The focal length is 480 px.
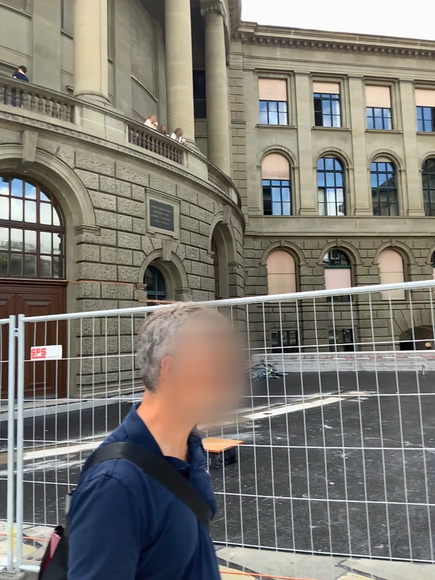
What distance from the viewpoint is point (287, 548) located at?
3.75 metres

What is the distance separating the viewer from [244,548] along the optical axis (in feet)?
12.7

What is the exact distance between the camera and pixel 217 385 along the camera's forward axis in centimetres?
111

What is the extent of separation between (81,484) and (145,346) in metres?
0.31

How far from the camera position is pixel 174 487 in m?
1.11

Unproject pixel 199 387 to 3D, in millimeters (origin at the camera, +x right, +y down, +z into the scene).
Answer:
(-43, 225, 1094)

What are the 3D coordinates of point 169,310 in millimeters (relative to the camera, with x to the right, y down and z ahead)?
(-112, 51, 1119)

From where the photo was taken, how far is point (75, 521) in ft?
2.98

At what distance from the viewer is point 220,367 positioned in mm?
1127

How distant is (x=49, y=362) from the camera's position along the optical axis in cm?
353

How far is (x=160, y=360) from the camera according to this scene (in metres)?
1.08

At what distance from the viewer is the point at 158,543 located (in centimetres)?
99

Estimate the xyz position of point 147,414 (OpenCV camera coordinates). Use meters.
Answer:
(-0.16, 0.29, 1.09)

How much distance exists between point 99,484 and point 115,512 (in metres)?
0.06
